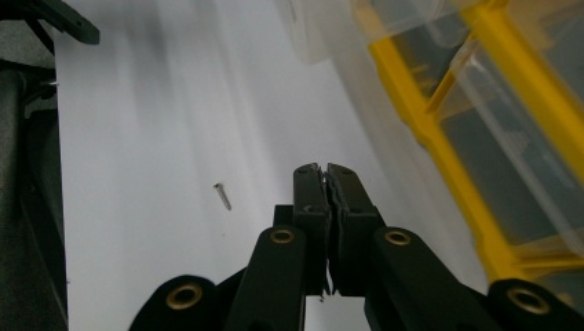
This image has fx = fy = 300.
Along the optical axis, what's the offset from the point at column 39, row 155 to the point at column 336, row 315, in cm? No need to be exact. -10
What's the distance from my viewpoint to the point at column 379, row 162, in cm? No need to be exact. 25
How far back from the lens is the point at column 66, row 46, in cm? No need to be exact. 33
